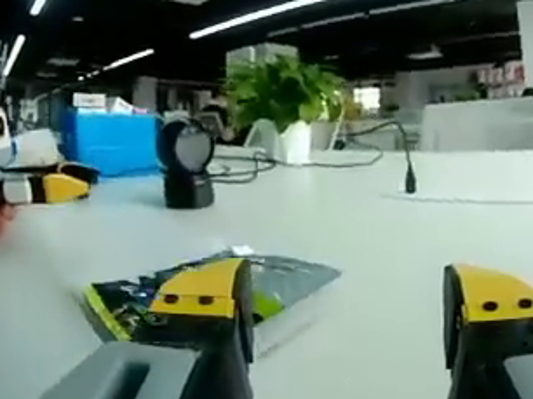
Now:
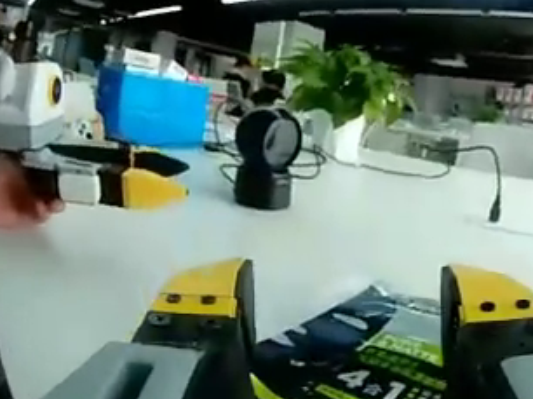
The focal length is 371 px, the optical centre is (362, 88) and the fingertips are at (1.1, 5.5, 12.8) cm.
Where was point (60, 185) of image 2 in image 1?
[4, 192]
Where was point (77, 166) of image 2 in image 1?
[15, 176]
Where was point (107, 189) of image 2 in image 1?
[35, 190]
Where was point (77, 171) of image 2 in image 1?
[15, 180]
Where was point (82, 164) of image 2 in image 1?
[19, 175]
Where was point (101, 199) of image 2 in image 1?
[33, 199]
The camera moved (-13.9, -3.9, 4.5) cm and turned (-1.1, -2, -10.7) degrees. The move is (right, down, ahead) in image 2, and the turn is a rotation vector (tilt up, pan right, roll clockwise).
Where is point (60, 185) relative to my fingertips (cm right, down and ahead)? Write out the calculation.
Same point in image 1: (4, 192)
Lens distortion: too large to triangulate
Depth by eye ≈ 19.2 cm
Right of the camera ≈ -21.7 cm
Down from the camera ≈ 7.0 cm
Offset = (right, down, depth) - fingertips = (-21.7, 7.0, 19.2) - (1.1, 5.5, 12.8) = (-22.8, 1.5, 6.4) cm
Would the fingertips close on that exact spot? no
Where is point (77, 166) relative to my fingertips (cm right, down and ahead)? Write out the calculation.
Same point in image 1: (15, 176)
Lens distortion: too large to triangulate
Depth by eye ≈ 21.2 cm
Right of the camera ≈ -21.4 cm
Down from the camera ≈ 5.8 cm
Offset = (right, down, depth) - fingertips = (-21.4, 5.8, 21.2) - (1.1, 5.5, 12.8) = (-22.5, 0.3, 8.4) cm
Would the fingertips close on that exact spot? no
